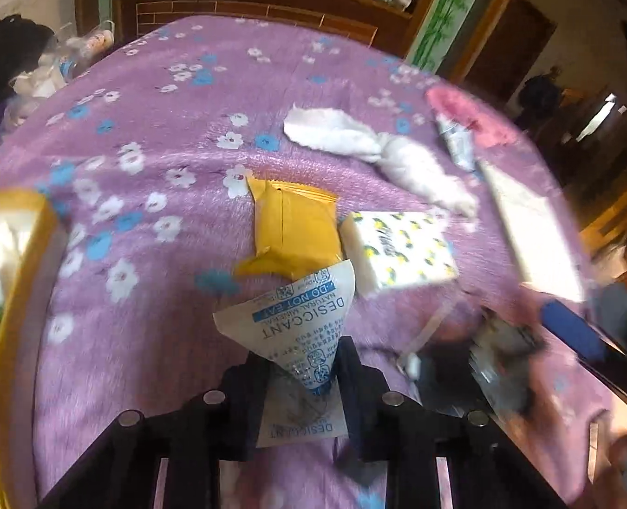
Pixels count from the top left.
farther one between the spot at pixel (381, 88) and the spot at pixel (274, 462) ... The spot at pixel (381, 88)
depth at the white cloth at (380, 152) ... 24 centimeters
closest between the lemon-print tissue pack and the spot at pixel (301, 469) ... The spot at pixel (301, 469)
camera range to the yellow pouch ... 16 centimeters
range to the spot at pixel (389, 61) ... 45 centimeters
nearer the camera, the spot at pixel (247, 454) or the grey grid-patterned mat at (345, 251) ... Grey grid-patterned mat not visible
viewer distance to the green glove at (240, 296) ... Not in frame
